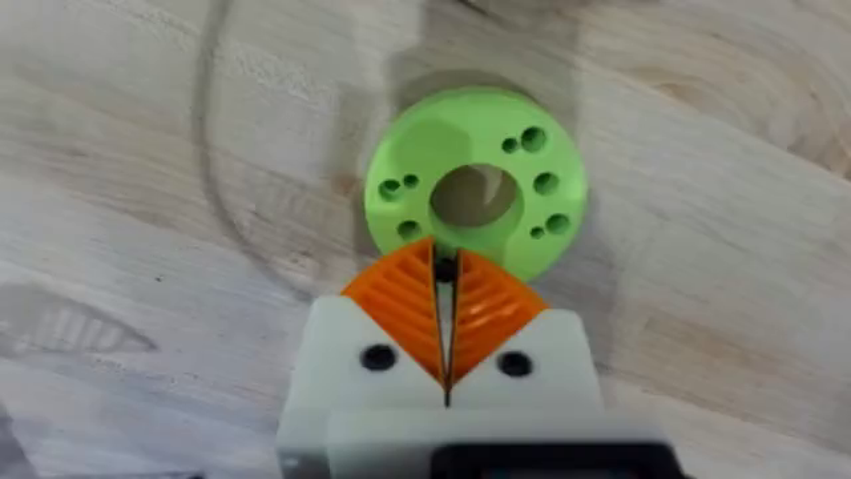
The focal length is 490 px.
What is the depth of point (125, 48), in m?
0.185
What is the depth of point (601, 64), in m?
0.191
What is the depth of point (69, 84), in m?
0.191
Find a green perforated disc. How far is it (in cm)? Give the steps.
Pixel: (476, 125)
Edge pixels: (373, 158), (586, 198)
Size in pixels = √((586 - 373)² + (198 - 158)²) = 217 px
Physical size ≈ 8.6 cm
Distance = focal length · physical size / size in pixels = 490 · 8.6 / 217 = 19.4 cm
